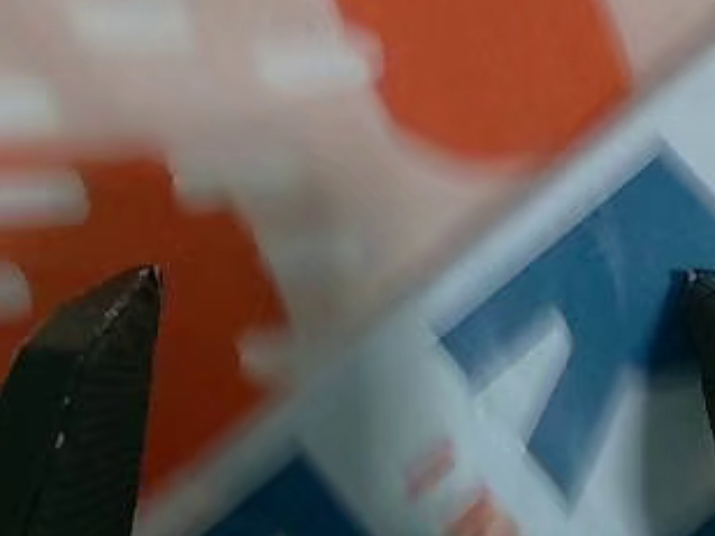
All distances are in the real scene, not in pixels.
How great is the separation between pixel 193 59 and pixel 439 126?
37 millimetres

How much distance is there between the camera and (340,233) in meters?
0.12

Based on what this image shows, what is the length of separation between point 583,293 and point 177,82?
0.06 meters

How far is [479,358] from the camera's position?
0.12 metres

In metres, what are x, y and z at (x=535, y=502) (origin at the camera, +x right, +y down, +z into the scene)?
(0.020, 0.027, 0.112)

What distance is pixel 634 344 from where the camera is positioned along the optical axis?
116 mm

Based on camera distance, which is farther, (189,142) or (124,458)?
(189,142)

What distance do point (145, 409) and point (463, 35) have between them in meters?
0.07

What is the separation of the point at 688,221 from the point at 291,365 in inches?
2.09

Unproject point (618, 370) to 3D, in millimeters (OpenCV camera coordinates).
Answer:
(31, 12, 115)

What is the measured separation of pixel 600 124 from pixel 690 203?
0.02 metres

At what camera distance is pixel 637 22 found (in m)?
0.13

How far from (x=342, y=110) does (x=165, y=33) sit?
2.9cm

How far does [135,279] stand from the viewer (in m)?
0.10

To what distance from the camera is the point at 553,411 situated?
0.373ft

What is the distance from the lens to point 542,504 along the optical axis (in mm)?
112

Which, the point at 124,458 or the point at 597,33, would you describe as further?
the point at 597,33

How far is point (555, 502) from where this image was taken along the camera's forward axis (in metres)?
0.11

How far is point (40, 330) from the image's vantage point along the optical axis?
0.09 meters

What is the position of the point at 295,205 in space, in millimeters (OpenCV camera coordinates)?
(-8, -8, 124)
